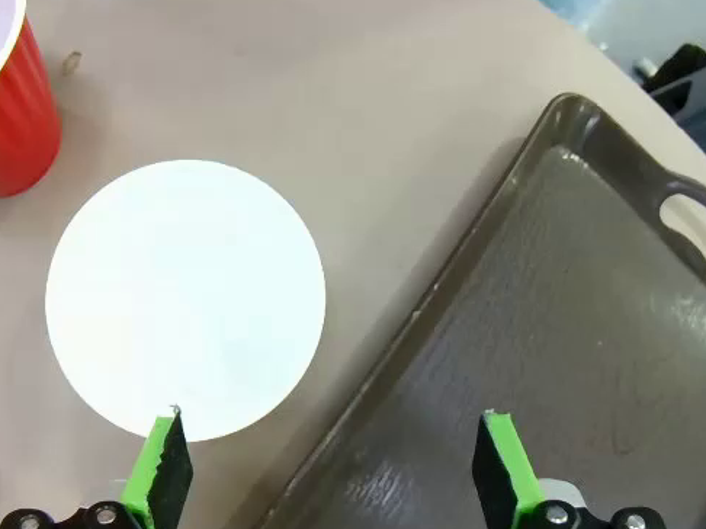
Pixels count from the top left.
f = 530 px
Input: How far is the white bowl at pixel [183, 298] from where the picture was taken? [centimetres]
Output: Roughly 19.3 centimeters.
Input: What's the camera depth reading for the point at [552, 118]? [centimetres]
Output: Roughly 27.8 centimeters.
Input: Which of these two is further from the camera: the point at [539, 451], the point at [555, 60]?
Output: The point at [555, 60].
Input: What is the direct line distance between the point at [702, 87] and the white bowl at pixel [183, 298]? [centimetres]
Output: Roughly 152.8 centimeters.
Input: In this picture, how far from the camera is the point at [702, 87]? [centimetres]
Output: Roughly 118.5 centimeters.
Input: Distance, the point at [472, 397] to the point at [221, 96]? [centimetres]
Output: Roughly 20.5 centimeters.
